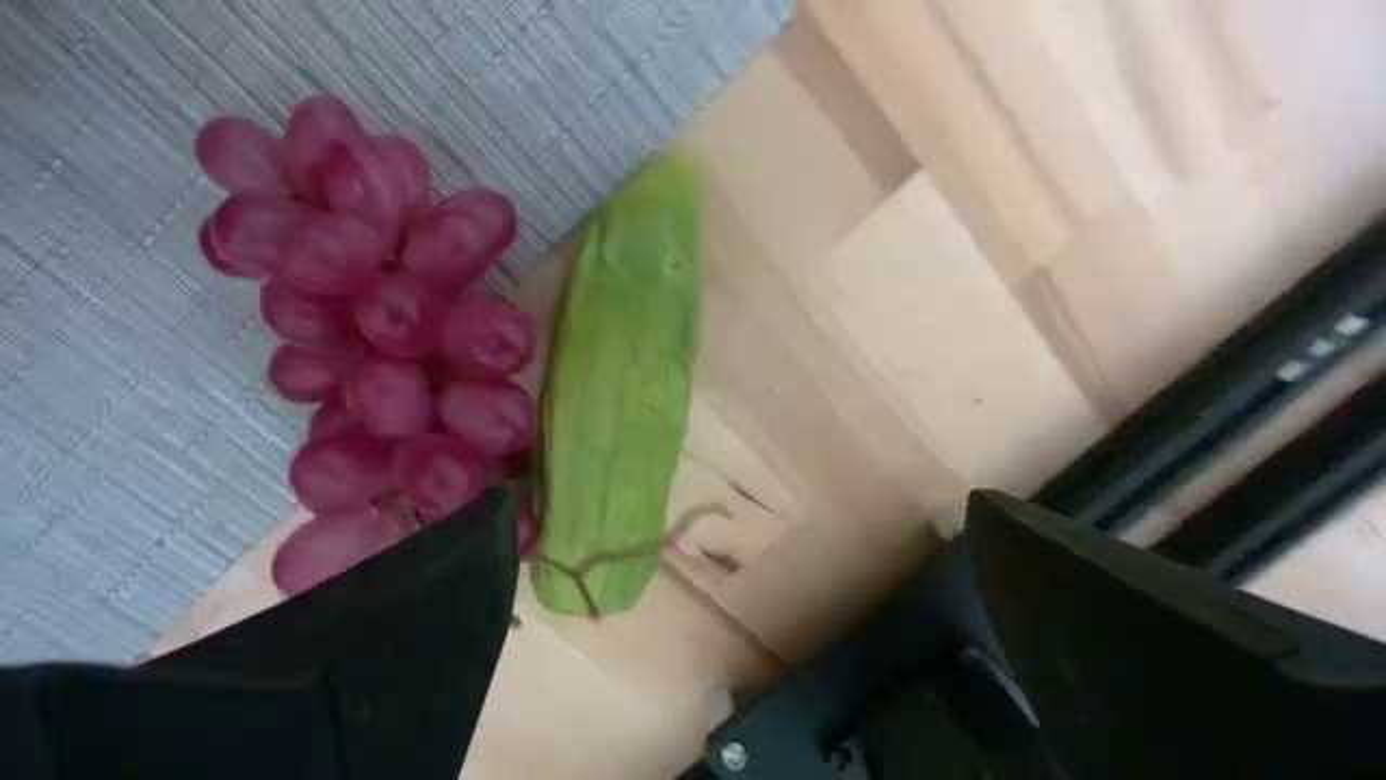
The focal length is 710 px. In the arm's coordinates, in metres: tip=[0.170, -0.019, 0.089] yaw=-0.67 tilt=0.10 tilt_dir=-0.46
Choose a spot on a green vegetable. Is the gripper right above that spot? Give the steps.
Green vegetable: at (622, 356)
Going straight down, the gripper lands at: (700, 371)
Error right in the image ≈ -0.020 m
Error up in the image ≈ 0.006 m
Image right, in the arm's axes = (cos(yaw), sin(yaw)) = (cos(-0.67), sin(-0.67)) = (0.784, -0.621)
Image up, in the arm's axes = (-sin(yaw), cos(yaw)) = (0.621, 0.784)
Move = error right × image right + error up × image up = -0.020 × (0.784, -0.621) + 0.006 × (0.621, 0.784) = (-0.012, 0.017) m
New position = tip + move = (0.170, -0.019) + (-0.012, 0.017) = (0.158, -0.002) m
Distance to move = √((-0.012)² + 0.017²) = 0.021 m
Lined up (within 0.02 m)? 0.021 ≥ 0.02, so no
